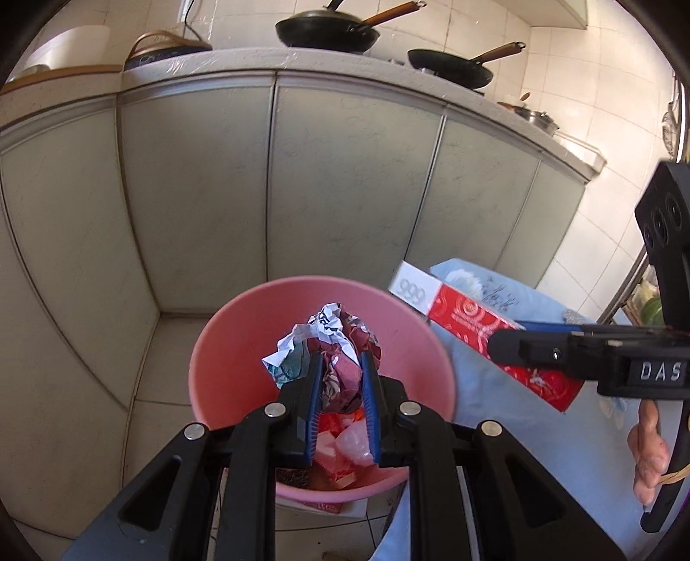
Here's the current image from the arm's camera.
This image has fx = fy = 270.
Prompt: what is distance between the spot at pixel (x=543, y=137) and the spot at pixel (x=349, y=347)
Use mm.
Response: 885 millimeters

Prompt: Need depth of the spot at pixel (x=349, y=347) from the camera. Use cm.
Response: 12.0 centimeters

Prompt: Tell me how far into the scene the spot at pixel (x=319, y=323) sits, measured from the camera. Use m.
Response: 0.132 meters

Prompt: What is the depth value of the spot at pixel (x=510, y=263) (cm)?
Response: 87.5 centimeters

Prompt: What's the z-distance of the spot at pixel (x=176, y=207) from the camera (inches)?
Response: 21.0 inches

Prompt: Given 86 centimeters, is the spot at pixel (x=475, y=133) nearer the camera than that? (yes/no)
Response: yes

